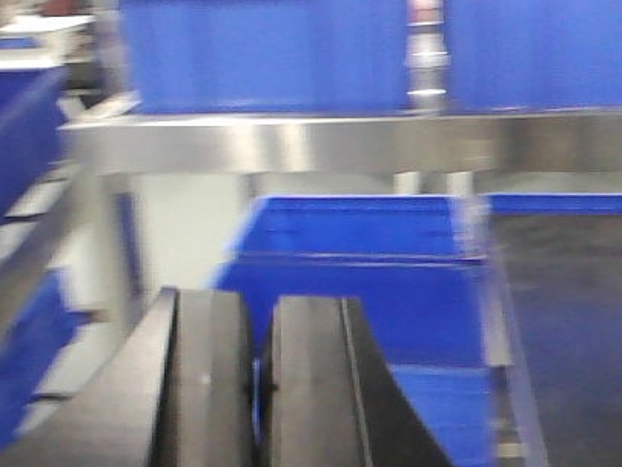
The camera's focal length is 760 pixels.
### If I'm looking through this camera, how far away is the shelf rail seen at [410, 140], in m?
Around 0.776 meters.

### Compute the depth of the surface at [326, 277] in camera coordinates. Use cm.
Around 115.8 centimeters.

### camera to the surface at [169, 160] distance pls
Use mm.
Around 851 millimeters.

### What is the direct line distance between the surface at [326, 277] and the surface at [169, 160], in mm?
Around 387 millimeters.

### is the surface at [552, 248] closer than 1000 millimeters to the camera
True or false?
True.

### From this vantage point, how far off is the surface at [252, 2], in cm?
Around 79.8 centimeters.

